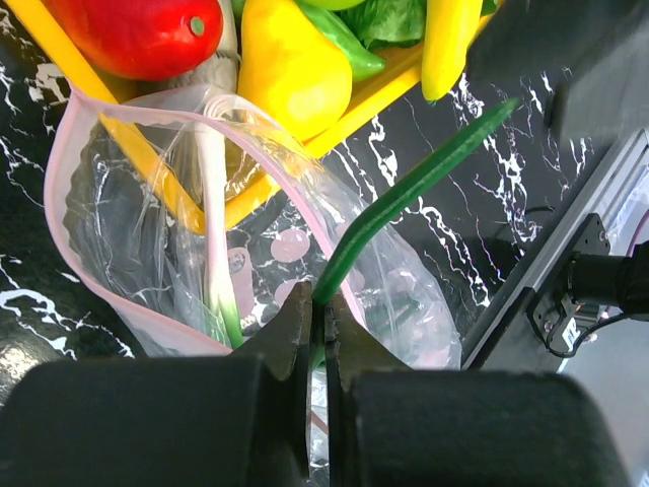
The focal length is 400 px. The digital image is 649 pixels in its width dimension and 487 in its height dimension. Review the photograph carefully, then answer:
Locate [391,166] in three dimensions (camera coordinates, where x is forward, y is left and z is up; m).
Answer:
(0.362, -0.060, 0.074)

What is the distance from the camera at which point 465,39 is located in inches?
10.09

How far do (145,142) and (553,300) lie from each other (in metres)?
0.485

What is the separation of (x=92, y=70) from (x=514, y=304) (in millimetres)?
462

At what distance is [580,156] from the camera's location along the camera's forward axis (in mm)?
535

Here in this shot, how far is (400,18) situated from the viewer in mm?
266

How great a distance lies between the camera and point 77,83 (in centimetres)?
18.4

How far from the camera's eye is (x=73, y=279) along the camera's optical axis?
0.237 m

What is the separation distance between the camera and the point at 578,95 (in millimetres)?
81

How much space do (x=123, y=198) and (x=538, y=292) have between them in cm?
46.3

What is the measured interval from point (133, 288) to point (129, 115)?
0.091 meters

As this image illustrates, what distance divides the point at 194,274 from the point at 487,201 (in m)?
0.339

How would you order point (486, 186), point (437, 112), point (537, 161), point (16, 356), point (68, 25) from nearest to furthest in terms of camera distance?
point (68, 25) → point (16, 356) → point (437, 112) → point (486, 186) → point (537, 161)

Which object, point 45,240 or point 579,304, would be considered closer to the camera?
point 45,240

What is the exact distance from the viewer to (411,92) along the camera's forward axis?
1.222 feet

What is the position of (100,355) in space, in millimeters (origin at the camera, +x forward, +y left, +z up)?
(244, 140, -68)

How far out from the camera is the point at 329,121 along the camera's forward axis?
0.810 ft

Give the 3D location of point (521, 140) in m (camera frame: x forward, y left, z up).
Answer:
(0.464, -0.231, 0.126)

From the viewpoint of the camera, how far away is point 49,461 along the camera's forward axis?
0.095 feet

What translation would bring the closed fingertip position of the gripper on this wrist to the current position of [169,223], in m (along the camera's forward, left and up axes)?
(0.061, 0.081, 0.032)

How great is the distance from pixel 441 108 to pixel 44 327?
37.5 centimetres

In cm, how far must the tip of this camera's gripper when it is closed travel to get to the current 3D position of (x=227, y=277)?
7.8

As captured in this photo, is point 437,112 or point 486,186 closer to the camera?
point 437,112

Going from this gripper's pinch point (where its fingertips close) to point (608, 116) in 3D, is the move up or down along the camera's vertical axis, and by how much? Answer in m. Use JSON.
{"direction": "up", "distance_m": 0.047}

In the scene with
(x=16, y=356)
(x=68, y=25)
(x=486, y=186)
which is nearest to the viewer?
(x=68, y=25)

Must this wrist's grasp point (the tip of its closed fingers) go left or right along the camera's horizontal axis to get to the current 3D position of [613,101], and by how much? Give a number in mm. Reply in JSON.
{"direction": "right", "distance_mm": 62}

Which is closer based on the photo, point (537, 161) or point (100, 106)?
point (100, 106)
